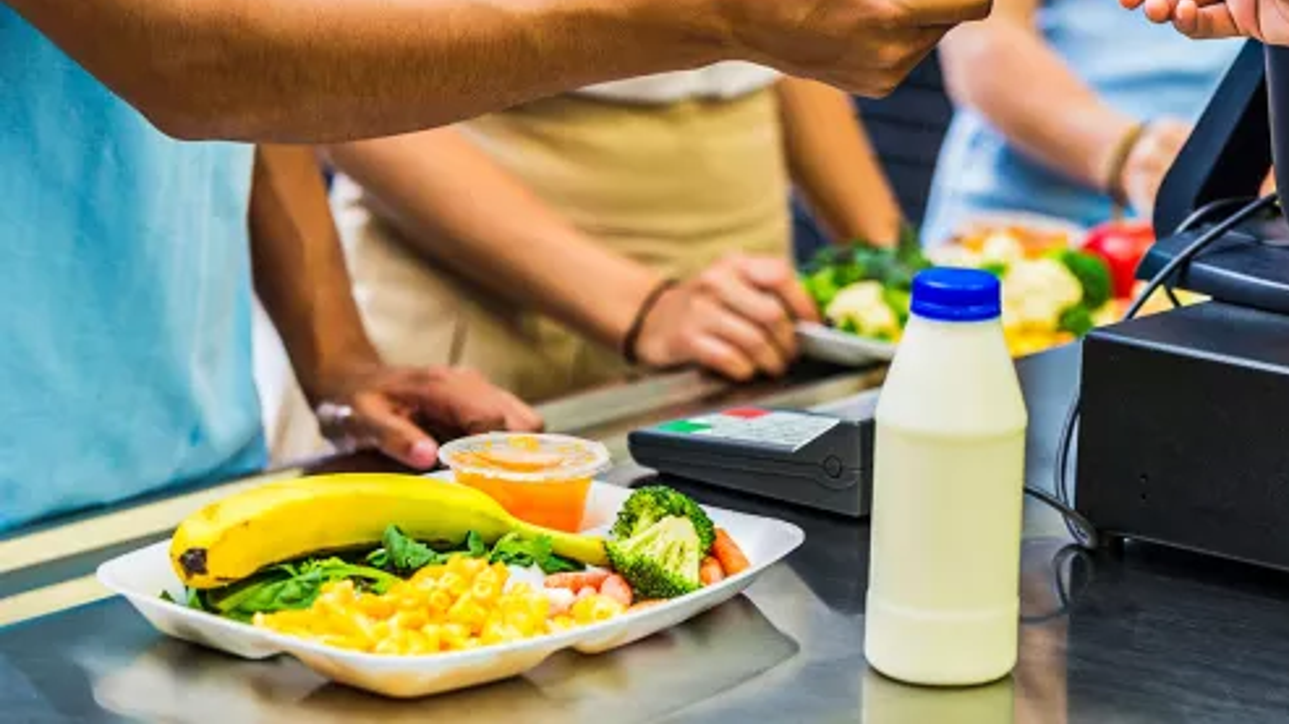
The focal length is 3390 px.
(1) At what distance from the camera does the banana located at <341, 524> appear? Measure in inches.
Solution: approx. 56.9 inches
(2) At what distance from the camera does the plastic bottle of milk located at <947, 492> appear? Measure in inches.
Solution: approx. 54.1 inches
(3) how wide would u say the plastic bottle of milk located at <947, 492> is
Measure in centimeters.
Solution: approx. 6.0 centimeters
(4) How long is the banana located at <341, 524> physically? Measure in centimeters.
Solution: approx. 17.9 centimeters
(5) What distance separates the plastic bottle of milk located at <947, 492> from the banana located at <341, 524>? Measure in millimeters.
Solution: approx. 268 millimeters
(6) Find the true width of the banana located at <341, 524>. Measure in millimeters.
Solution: approx. 31 millimeters
